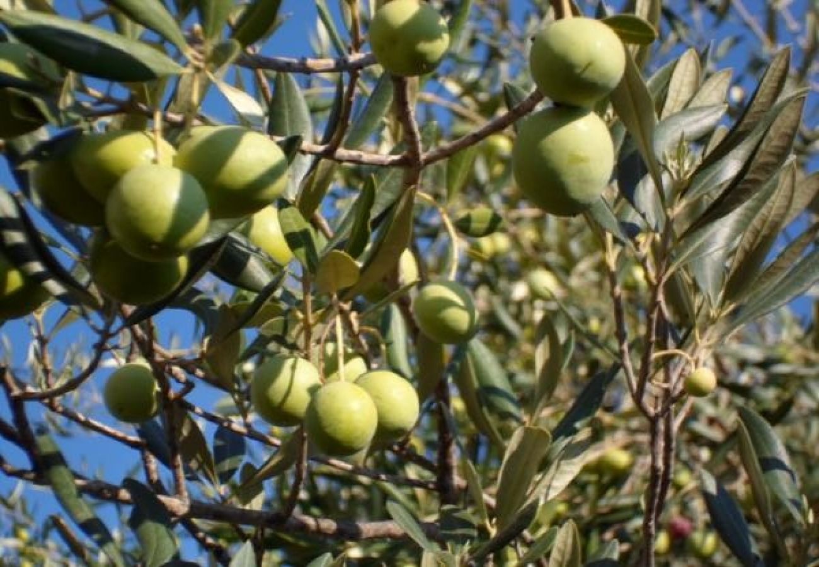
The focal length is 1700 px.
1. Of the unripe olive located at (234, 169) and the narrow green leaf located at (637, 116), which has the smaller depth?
In this photo, of the unripe olive located at (234, 169) and the narrow green leaf located at (637, 116), the one closer to the camera is the unripe olive.
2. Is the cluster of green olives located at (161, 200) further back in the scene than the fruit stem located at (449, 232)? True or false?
false
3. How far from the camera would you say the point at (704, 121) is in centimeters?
The distance between the lens and the point at (704, 121) is 40.6 cm.
